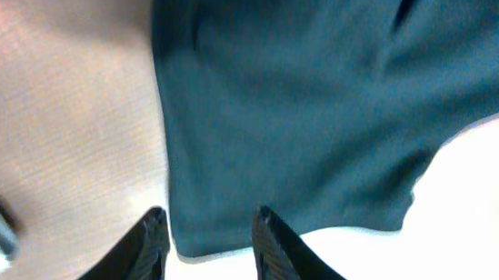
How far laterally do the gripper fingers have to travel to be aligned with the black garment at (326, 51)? I'd say 0.068 meters to the right.
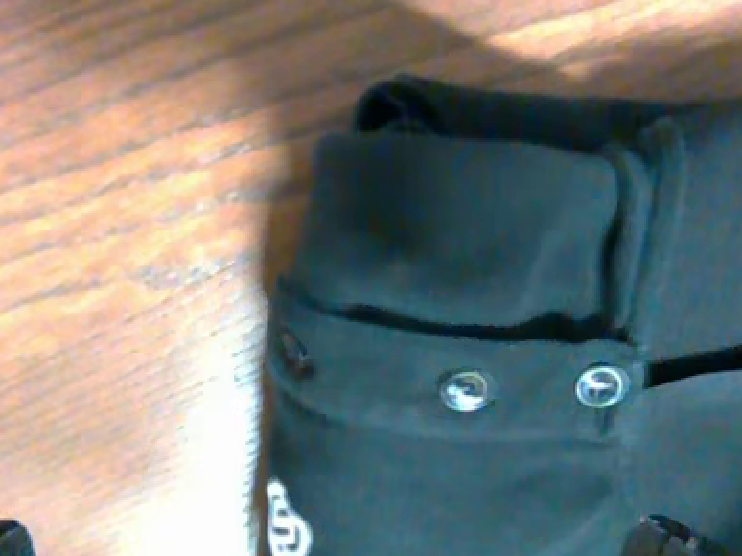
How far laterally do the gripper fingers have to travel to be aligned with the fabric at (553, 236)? I'd say 0.056 meters to the right.
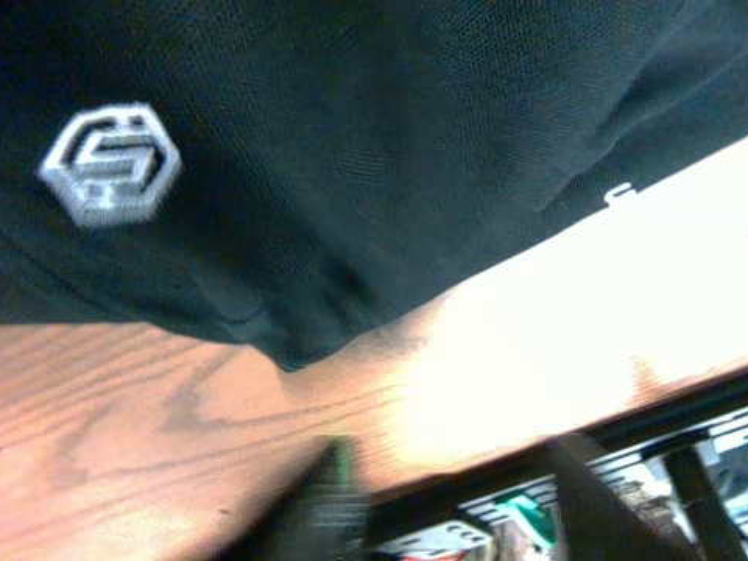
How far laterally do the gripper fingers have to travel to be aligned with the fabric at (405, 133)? I'd say 0.012 meters to the left.
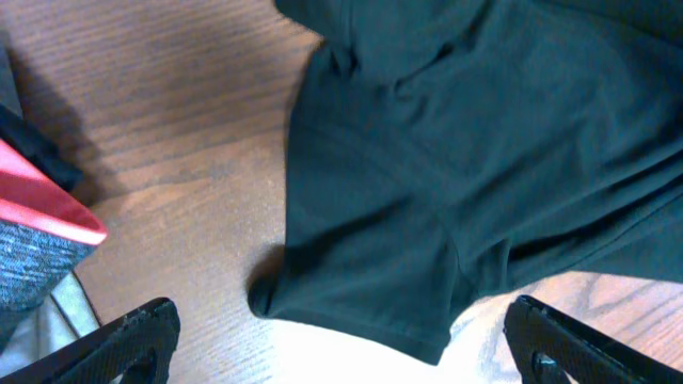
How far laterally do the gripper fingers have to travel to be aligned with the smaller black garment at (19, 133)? I'd say 0.166 meters to the left.
